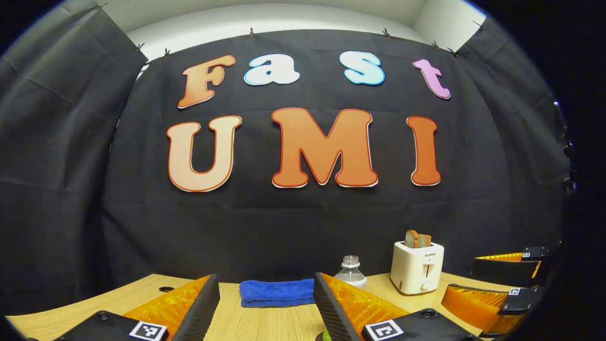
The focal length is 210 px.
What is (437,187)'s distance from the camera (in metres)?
0.665

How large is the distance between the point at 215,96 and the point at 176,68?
372mm

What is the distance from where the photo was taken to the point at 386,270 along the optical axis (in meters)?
0.656

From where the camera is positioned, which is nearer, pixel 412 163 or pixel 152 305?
pixel 152 305

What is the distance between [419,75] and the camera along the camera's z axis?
2.608ft

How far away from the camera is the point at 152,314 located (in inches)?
2.19

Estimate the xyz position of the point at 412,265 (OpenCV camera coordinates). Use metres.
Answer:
(0.325, 0.285, 0.468)

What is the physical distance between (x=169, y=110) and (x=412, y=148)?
1.036m

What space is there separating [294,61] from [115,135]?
931mm

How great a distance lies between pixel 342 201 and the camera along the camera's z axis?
68.5 centimetres

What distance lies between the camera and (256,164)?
2.346 feet

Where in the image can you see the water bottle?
[351,271]

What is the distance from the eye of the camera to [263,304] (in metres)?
0.460

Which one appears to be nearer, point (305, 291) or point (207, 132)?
point (305, 291)

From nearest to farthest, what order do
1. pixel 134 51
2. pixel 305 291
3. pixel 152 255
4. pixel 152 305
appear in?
pixel 152 305, pixel 305 291, pixel 152 255, pixel 134 51

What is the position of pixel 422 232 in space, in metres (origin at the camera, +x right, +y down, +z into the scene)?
(0.451, 0.237, 0.640)

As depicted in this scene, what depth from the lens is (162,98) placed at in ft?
2.562

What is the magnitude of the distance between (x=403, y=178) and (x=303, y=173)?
0.362m
